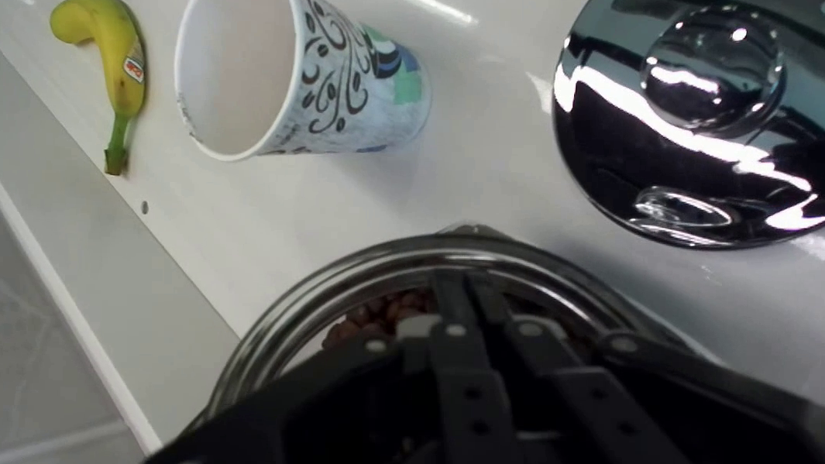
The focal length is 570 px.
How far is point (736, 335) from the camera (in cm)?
23.2
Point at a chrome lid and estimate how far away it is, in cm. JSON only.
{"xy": [699, 78], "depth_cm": 22.3}
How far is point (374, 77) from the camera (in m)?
0.270
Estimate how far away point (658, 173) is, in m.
0.235
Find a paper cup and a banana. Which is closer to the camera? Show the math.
Paper cup: at (297, 84), depth ≈ 22.8 cm
Banana: at (93, 16), depth ≈ 53.0 cm
Compare the depths: 22.8 < 53.0
Closer: paper cup
